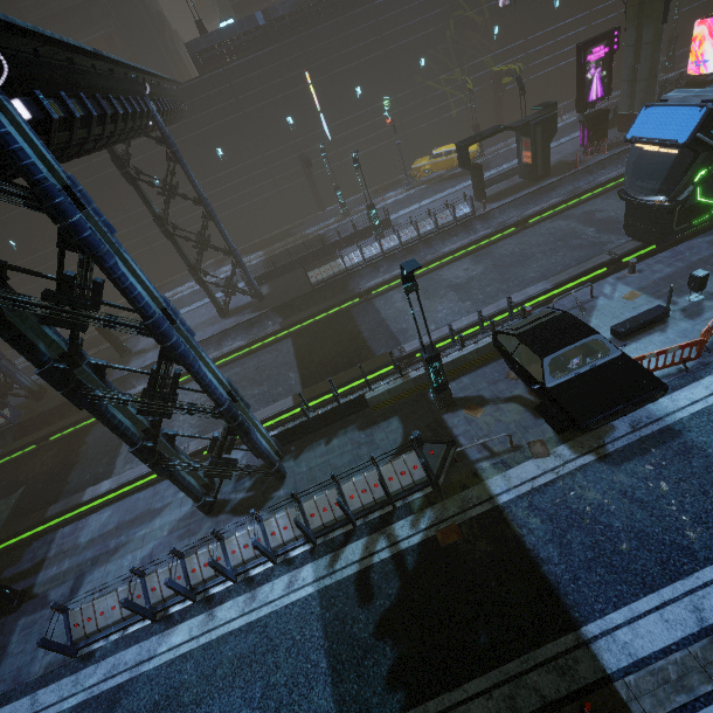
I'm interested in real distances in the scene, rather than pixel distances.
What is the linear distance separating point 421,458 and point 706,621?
19.6ft

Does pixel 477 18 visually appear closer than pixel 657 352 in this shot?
No

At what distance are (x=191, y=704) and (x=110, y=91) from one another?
17796 millimetres

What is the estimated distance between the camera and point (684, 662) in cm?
648

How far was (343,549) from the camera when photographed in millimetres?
10041

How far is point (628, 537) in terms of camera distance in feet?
26.5

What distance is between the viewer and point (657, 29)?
1982cm

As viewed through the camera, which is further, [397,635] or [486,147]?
[486,147]

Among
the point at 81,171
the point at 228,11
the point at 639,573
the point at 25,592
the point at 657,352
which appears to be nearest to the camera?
the point at 639,573

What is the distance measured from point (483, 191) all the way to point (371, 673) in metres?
23.8

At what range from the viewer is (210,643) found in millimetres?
9456

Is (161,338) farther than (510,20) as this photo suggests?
No

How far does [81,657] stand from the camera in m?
10.4

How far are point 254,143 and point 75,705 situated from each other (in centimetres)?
3310

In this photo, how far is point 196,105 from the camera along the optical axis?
2773 centimetres

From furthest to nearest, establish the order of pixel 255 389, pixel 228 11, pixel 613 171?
pixel 228 11, pixel 613 171, pixel 255 389

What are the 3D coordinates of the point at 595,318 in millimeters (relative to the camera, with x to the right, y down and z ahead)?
(8444, -1356, 13036)

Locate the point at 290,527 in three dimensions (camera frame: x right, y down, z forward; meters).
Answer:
(-1.83, 4.75, 10.52)

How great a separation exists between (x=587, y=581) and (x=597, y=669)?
4.74 feet

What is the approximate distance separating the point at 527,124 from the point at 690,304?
14974mm

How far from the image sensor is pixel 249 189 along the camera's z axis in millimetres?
31685

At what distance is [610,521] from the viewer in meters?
8.39

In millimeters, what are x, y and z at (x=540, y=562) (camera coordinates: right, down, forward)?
(4080, 4553, 8285)
